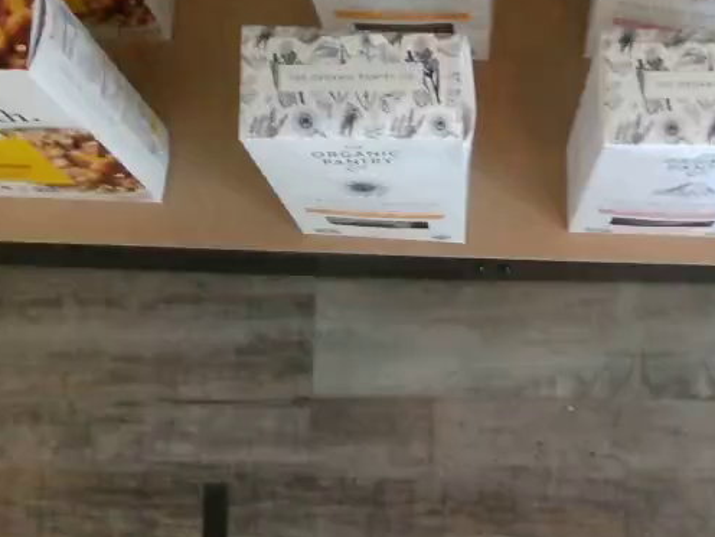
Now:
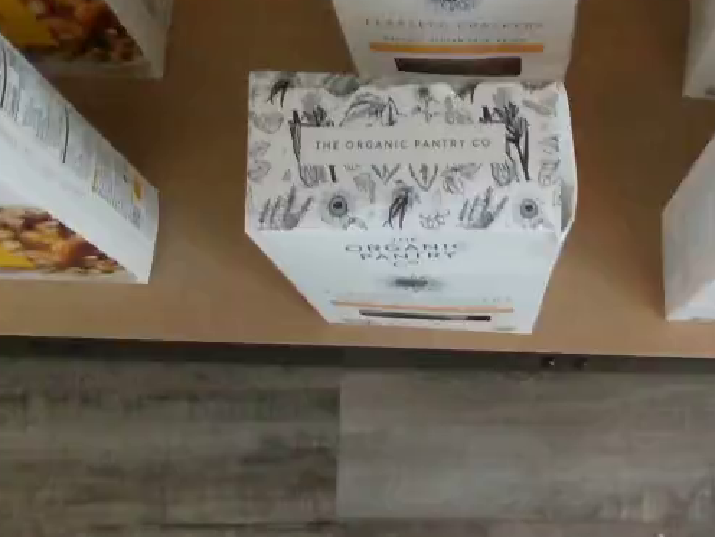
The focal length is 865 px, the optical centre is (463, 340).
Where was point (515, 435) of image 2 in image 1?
[455, 331]
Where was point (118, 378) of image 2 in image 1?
[135, 286]
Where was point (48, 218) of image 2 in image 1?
[91, 138]
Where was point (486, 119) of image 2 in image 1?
[410, 59]
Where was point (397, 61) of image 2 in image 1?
[355, 24]
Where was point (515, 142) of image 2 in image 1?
[429, 75]
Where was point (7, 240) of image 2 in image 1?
[58, 157]
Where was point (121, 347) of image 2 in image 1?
[137, 260]
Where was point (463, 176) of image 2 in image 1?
[394, 100]
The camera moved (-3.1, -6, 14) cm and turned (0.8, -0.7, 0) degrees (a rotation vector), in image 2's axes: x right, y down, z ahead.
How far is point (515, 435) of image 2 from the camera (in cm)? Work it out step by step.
In image 1: (455, 331)
Lens distortion: small
Corrected for the turn = (455, 331) rotated by (-0.8, 0.7, 0) degrees = (466, 343)
Parallax in y = 343 - 435 = -92 px
Pixels from centre = 343 - 340 = 3 px
Depth = (focal length × move down - pixels from centre × move ahead) / parallax = (865 × (-6) - 3 × 14) / (-92) = (-5190 - 42) / (-92) = -5232 / (-92) = 56.9 cm
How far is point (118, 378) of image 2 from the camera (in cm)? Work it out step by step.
In image 1: (135, 286)
Lens distortion: small
Corrected for the turn = (135, 286) rotated by (-0.8, 0.7, 0) degrees = (147, 298)
Parallax in y = 298 - 378 = -80 px
Pixels from centre = 298 - 340 = -42 px
Depth = (focal length × move down - pixels from centre × move ahead) / parallax = (865 × (-6) - (-42) × 14) / (-80) = (-5190 - (-588)) / (-80) = -4602 / (-80) = 57.5 cm
